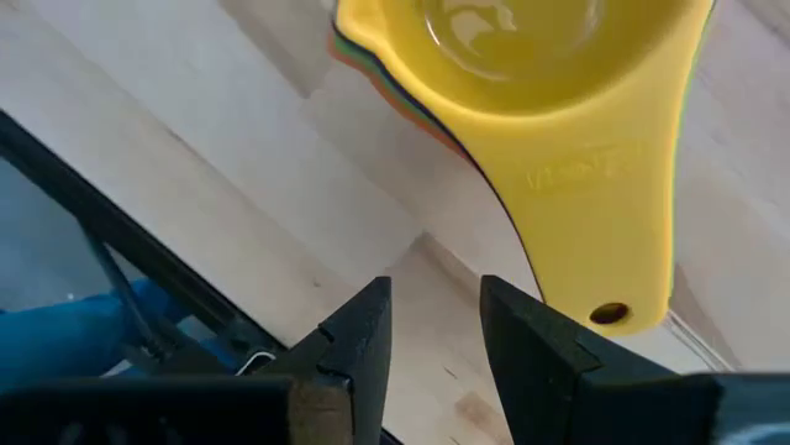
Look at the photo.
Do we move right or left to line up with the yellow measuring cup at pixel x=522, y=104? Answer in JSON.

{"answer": "right"}

